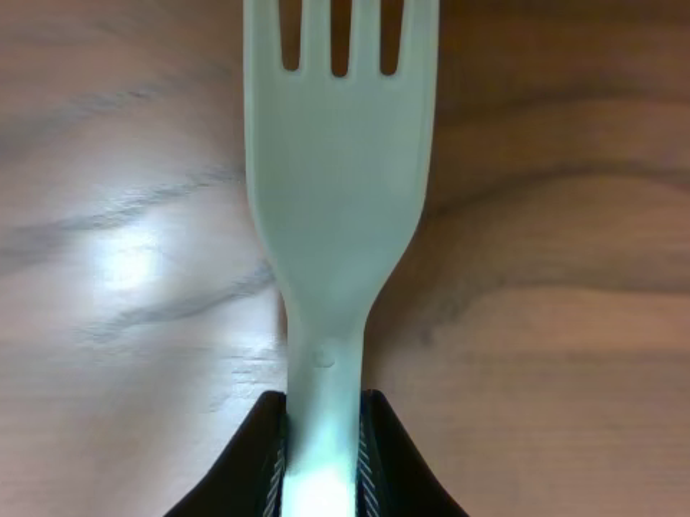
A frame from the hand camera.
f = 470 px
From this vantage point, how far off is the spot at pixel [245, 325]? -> 10.3 cm
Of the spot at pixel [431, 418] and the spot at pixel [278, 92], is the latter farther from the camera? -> no
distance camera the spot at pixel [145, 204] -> 8.8 cm
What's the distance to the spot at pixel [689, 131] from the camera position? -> 8.5 cm
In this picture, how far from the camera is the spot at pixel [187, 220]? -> 9.0 cm
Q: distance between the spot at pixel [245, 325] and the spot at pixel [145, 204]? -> 3.4 cm
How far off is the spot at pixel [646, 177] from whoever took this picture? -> 9.0 cm
